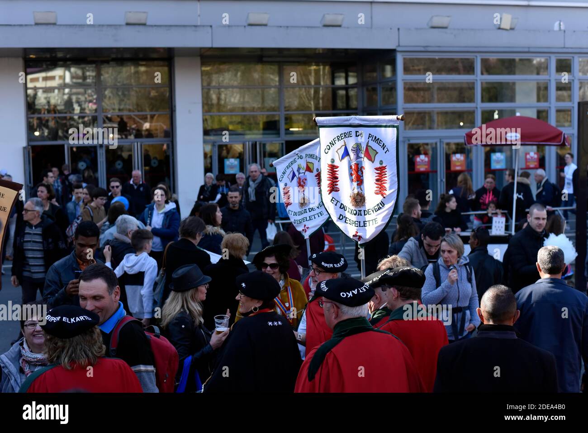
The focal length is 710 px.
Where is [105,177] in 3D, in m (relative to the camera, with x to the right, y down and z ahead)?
(-5.22, -1.09, 19.64)

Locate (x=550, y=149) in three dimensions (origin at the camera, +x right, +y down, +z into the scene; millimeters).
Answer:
(7563, -1976, 20938)

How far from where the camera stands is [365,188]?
21.6 feet

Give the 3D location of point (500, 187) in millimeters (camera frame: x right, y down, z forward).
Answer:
(6063, -863, 20828)

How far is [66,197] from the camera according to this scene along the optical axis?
16.6m

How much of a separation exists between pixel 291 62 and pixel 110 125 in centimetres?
552

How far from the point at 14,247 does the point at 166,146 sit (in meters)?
11.2

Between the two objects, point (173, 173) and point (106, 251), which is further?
point (173, 173)

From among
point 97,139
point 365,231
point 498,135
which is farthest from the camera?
point 97,139

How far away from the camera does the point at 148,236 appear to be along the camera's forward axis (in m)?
7.93

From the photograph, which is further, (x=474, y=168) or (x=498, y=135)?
(x=474, y=168)

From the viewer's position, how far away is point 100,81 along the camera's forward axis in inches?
776

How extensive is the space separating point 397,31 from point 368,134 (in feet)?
43.6

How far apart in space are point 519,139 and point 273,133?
31.1 ft

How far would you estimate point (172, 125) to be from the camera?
794 inches

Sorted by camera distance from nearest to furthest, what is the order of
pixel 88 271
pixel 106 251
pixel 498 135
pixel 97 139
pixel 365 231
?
pixel 88 271
pixel 365 231
pixel 106 251
pixel 498 135
pixel 97 139

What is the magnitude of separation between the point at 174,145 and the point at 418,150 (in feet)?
22.6

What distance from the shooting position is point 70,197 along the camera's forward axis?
16.8 metres

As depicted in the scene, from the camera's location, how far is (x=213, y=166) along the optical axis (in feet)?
65.7

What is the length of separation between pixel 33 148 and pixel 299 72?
781cm

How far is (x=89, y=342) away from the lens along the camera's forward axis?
3719 mm

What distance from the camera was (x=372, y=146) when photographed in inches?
259

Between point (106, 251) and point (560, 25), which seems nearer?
point (106, 251)
